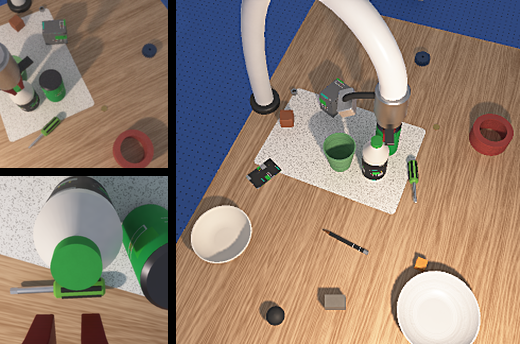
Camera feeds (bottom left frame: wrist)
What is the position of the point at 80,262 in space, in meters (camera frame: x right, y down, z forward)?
(-0.002, 0.001, 0.139)

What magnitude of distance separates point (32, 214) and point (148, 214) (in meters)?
0.135

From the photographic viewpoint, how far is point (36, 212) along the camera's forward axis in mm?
292

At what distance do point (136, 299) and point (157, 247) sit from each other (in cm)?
17.5

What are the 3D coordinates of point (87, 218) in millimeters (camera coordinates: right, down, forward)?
(2, -27, 159)

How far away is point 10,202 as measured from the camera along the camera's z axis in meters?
0.287

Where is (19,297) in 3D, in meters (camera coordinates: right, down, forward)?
(-0.090, 0.052, 0.345)

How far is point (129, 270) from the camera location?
1.071 ft

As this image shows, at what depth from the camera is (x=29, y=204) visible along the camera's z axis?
0.288m

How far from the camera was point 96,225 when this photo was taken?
0.525 ft

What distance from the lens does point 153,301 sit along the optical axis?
20.1 centimetres

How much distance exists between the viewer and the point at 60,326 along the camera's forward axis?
1.206 ft

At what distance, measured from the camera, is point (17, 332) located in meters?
0.372

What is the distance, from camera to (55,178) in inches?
10.84
